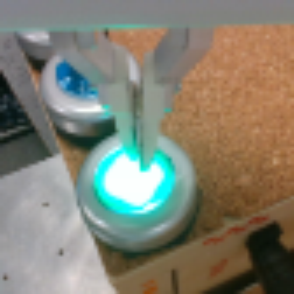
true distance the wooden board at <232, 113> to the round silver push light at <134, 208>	4.4 inches
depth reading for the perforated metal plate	26.2 inches
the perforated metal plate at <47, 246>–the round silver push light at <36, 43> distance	19.2 inches
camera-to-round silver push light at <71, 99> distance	8.8 inches
